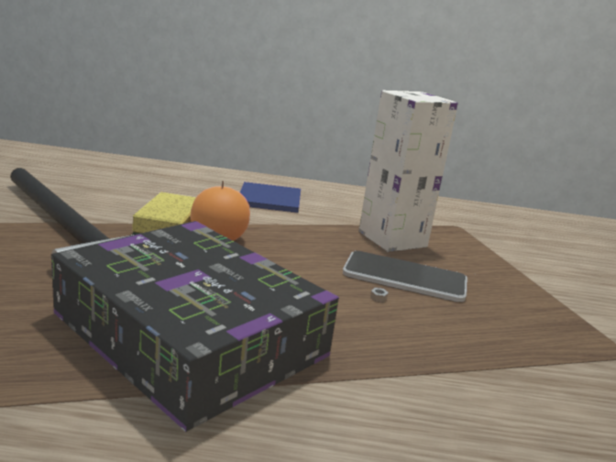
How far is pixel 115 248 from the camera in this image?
1.768 feet

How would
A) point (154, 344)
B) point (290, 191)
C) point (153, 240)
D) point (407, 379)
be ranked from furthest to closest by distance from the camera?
1. point (290, 191)
2. point (153, 240)
3. point (407, 379)
4. point (154, 344)

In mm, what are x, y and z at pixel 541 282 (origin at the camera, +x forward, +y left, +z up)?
(738, -292, -65)

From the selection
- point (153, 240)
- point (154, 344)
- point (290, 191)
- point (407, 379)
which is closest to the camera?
point (154, 344)

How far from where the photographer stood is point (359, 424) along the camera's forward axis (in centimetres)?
44.8

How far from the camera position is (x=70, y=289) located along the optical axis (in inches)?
19.76

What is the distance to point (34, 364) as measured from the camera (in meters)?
0.466

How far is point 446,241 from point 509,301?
0.170 metres

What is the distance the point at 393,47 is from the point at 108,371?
259.7 cm

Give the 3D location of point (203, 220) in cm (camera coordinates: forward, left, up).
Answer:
(69.5, 12.5, 1.2)

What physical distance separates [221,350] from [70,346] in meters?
0.162

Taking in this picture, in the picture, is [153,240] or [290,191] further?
[290,191]

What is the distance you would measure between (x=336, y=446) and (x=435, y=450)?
0.074m

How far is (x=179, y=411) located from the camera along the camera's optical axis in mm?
416

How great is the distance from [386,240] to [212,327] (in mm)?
381

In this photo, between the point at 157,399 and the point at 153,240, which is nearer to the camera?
the point at 157,399

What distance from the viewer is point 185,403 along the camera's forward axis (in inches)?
16.05

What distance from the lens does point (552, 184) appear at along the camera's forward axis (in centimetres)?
275.8

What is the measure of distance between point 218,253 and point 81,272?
0.126m

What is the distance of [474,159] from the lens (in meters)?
2.840

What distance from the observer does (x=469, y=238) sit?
850 millimetres

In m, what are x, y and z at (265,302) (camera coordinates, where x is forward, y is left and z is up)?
(0.480, 0.035, -0.058)
